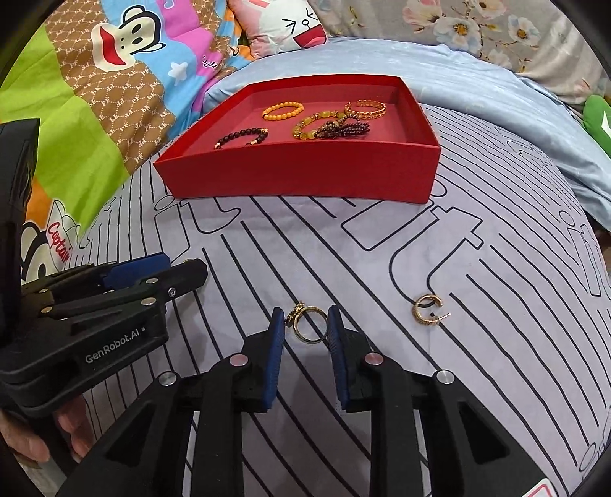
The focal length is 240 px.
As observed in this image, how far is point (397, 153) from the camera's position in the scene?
13.2cm

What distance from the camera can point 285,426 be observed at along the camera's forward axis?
0.097 m

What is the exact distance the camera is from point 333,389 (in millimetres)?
105

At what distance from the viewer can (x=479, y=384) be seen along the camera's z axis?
88 millimetres

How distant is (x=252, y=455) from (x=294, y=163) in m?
0.183

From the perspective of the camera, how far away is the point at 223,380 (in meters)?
0.067

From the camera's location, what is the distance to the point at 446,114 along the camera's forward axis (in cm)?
25.9

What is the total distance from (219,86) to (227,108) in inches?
9.20

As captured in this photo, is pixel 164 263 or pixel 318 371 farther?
pixel 164 263

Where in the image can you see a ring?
(309,323)

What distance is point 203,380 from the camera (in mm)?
72

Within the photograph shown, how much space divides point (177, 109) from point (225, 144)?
229 millimetres

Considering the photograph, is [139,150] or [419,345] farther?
[139,150]

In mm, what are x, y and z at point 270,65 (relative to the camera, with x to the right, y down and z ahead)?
(-93, -495, 457)

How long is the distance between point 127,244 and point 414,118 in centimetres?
31.4

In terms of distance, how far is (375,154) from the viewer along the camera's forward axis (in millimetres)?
137

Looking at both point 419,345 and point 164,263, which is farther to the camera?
point 164,263

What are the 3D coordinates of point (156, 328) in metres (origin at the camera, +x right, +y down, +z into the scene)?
(-0.059, 0.028, 0.076)
